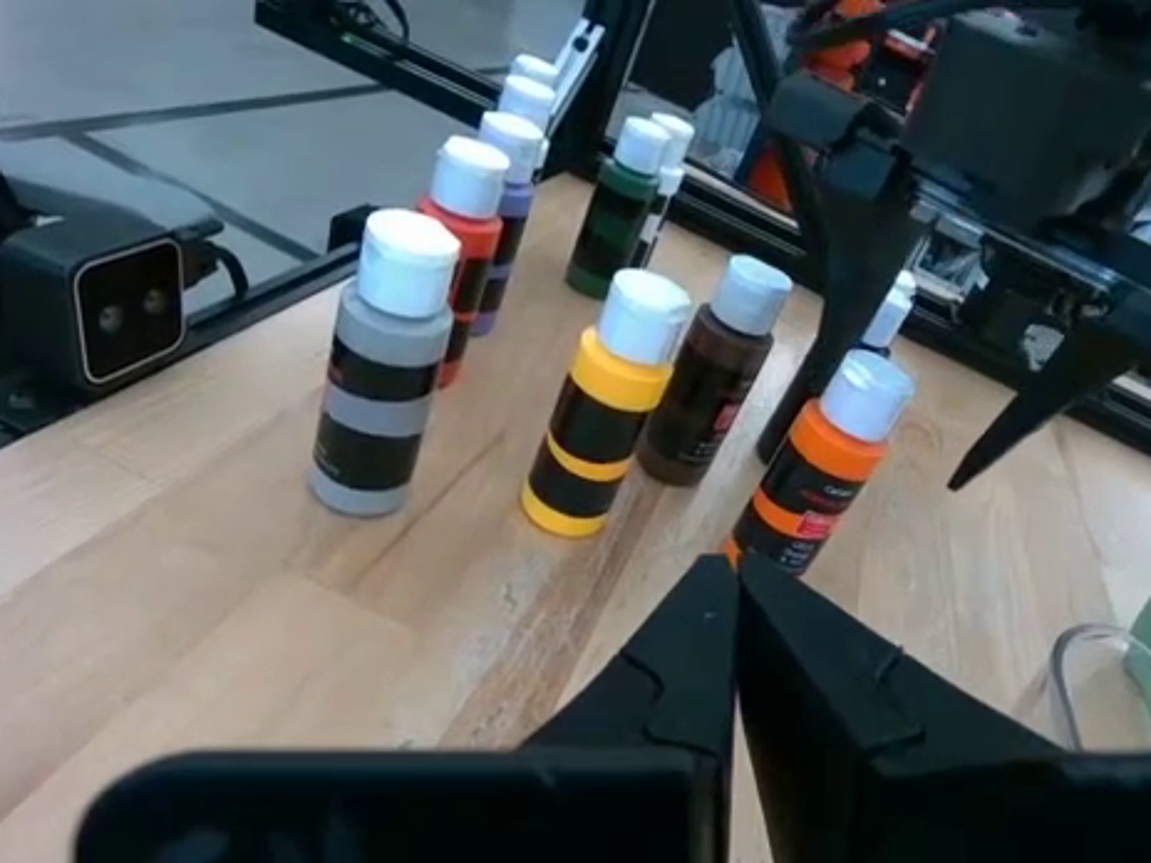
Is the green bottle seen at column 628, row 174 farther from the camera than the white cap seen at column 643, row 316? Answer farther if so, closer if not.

farther

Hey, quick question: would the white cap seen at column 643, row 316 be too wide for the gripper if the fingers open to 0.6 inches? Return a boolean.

True

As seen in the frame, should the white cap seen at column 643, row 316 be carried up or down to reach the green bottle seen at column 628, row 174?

up

